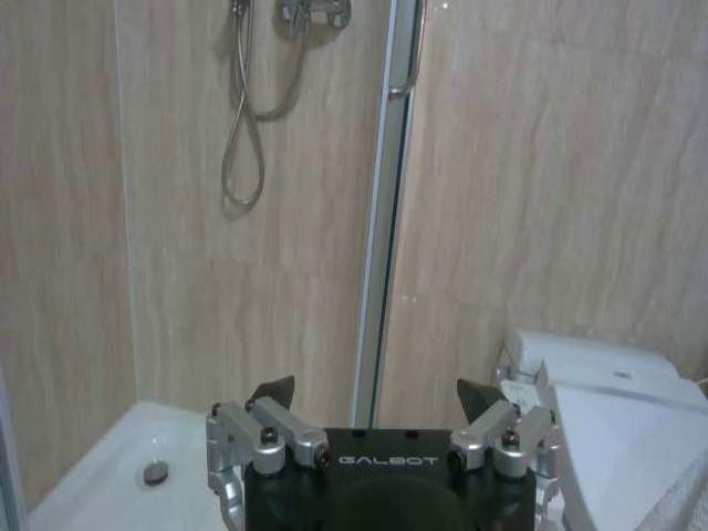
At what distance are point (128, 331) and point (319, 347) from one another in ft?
2.181

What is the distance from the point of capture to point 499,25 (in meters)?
0.995

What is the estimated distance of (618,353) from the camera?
1.039 meters

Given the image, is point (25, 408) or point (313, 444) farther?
point (25, 408)

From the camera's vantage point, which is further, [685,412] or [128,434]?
[128,434]

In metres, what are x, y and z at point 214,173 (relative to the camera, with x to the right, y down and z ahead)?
(-0.455, -0.224, 1.131)

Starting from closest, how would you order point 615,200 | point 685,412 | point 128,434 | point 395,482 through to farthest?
1. point 395,482
2. point 685,412
3. point 615,200
4. point 128,434

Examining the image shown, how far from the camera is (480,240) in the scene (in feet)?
3.684

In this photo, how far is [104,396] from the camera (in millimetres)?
1164

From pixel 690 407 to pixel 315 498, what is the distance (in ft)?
3.623

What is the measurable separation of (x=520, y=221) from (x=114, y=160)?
125.0 cm

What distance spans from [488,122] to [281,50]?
0.619m

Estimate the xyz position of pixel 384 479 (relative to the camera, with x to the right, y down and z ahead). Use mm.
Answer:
(9, 58, 132)

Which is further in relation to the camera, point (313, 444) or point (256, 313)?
point (256, 313)

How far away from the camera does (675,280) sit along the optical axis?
1.112 meters

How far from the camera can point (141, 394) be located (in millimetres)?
1311

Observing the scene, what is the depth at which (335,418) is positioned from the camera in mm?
1235

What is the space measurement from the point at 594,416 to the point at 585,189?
0.513m

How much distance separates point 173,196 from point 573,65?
1.226 meters

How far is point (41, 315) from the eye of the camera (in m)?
0.920

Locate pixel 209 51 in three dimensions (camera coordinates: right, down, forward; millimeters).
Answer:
(-439, -476, 1057)

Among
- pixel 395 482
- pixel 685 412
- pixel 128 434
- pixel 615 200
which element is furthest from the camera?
pixel 128 434

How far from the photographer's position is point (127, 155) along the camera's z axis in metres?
1.135
